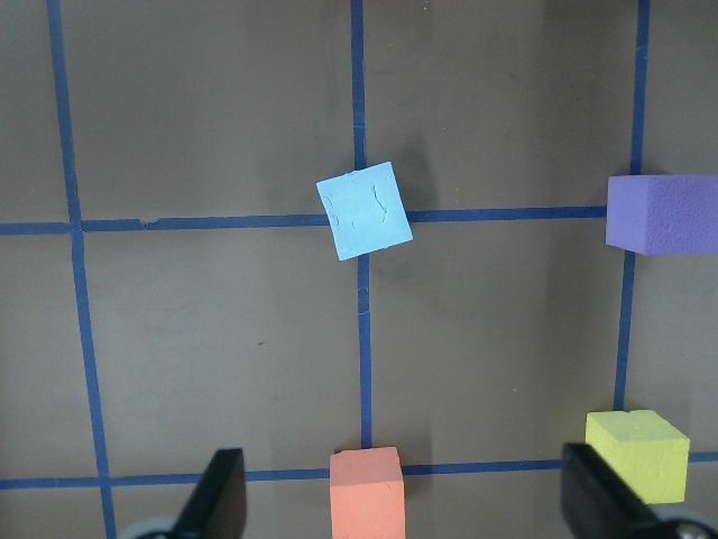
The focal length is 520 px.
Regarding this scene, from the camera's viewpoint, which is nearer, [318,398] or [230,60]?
[230,60]

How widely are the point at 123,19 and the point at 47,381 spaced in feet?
1.04

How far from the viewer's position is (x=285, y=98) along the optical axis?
1.404ft

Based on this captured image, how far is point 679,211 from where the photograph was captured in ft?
1.28

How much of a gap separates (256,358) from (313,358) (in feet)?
0.17

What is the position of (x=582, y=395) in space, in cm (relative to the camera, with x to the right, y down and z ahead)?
(20.4, 11.7, 48.1)

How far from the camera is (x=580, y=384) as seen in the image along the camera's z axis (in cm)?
47.9

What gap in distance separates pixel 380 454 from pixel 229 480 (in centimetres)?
36.4

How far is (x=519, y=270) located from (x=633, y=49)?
0.665 feet

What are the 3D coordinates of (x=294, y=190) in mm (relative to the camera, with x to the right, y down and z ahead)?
(-57, -67, 441)

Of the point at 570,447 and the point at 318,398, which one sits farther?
the point at 318,398

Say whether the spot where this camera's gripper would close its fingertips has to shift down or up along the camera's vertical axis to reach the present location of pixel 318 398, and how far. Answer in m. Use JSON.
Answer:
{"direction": "down", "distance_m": 0.059}

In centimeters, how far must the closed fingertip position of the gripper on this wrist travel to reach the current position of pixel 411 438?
34.0

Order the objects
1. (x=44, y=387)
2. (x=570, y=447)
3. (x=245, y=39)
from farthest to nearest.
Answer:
(x=44, y=387)
(x=245, y=39)
(x=570, y=447)

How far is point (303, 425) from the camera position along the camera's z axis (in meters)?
0.48

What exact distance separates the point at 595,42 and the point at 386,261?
0.25 m

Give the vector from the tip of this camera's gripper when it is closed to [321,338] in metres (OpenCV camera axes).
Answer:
(-0.047, 0.004, 0.304)

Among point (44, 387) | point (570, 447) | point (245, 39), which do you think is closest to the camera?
point (570, 447)

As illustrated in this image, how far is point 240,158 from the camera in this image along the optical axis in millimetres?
435

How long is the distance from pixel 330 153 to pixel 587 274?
249mm

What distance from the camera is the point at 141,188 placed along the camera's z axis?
43.7cm

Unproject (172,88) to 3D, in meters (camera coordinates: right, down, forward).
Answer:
(-0.154, -0.147, 0.424)

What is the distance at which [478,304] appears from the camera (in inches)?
18.25

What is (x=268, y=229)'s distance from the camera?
446 mm

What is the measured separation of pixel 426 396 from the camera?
0.48m

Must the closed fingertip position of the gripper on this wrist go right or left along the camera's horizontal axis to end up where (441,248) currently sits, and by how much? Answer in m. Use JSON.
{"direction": "right", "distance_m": 0.058}

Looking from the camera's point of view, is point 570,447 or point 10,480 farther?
point 10,480
